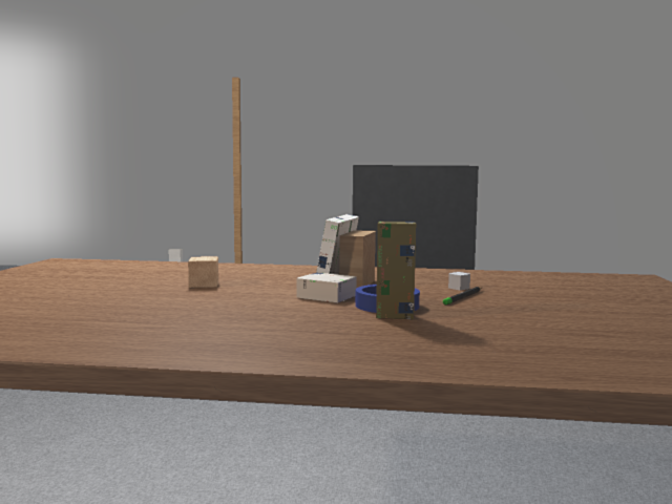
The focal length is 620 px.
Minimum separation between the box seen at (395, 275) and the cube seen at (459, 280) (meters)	0.212 metres
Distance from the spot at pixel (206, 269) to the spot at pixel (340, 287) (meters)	0.249 metres
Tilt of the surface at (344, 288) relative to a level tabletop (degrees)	90 deg
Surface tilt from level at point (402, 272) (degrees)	90 deg
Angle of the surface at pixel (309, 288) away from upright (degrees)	0 deg
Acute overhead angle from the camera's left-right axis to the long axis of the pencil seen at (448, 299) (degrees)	55 deg
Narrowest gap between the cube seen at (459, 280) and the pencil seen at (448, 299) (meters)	0.021 metres
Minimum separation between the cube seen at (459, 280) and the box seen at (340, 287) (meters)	0.177 metres
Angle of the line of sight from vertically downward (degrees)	82 deg
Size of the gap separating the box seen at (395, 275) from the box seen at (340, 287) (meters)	0.090 metres
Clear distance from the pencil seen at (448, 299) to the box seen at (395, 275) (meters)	0.088 metres
